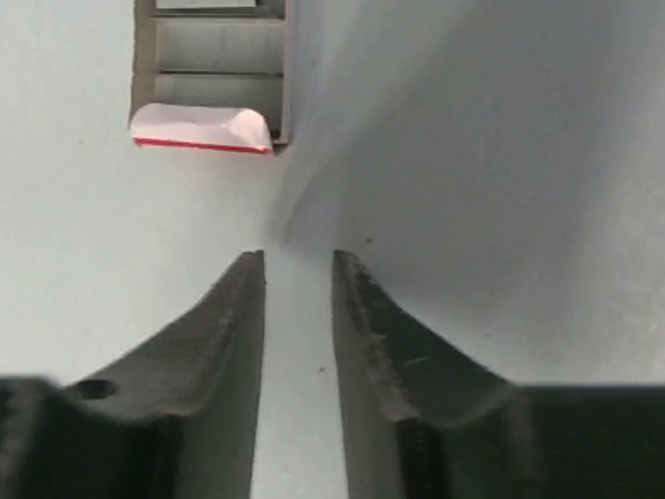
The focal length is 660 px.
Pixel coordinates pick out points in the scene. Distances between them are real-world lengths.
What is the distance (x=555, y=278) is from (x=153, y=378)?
8.7cm

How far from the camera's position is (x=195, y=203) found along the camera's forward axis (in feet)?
0.532

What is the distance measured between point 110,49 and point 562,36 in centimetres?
10.9

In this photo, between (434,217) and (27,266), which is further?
(27,266)

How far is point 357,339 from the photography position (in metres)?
0.097

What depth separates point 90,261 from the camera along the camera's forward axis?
177mm

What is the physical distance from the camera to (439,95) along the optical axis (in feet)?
0.451

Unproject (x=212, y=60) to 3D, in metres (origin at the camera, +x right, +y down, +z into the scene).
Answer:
(-0.029, -0.046, 0.154)

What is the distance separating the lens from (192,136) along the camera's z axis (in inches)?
5.97

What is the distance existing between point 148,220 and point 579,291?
0.339ft

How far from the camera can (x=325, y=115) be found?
0.482 ft

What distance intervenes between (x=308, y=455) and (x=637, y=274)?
8.4 cm

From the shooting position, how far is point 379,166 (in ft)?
0.473

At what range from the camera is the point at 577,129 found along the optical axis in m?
0.129

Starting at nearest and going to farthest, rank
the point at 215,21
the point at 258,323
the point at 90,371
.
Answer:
the point at 258,323 → the point at 215,21 → the point at 90,371

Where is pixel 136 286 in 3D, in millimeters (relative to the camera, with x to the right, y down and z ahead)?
(-52, 9, 172)

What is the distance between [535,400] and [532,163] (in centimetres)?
10.6

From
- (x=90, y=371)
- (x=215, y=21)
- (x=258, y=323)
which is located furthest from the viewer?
(x=90, y=371)

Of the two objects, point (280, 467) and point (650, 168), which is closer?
point (650, 168)

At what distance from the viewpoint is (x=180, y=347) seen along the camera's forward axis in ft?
0.298

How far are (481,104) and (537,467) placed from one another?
111 mm

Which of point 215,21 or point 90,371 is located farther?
point 90,371

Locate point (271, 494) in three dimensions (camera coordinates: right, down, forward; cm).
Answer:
(-1.5, 6.0, 16.7)
